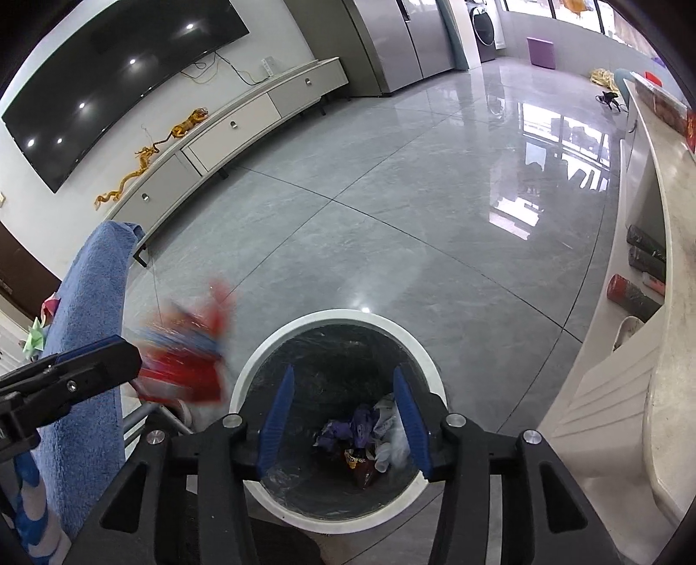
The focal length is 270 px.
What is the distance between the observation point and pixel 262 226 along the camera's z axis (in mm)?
948

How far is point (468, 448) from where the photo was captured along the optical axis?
6.5cm

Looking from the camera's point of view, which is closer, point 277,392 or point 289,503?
point 277,392

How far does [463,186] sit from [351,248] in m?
0.406

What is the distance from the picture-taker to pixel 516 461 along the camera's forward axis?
61 mm

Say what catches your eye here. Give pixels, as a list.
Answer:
- crumpled clear plastic bag (394,439)

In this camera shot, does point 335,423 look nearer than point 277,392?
No

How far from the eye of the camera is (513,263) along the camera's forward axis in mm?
529

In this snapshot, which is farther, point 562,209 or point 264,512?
point 562,209

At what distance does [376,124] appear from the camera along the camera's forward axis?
114.4 centimetres

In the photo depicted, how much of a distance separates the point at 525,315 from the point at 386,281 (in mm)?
333

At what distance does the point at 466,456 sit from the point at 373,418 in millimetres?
349

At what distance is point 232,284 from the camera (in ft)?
2.717

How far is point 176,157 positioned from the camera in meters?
1.078

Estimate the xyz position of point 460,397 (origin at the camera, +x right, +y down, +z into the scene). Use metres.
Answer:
(0.216, 0.175, 0.438)

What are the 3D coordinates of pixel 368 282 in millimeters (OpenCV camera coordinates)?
(60, -50, 646)

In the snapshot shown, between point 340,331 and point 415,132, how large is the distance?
1.081 metres

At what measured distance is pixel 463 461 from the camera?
0.198 feet
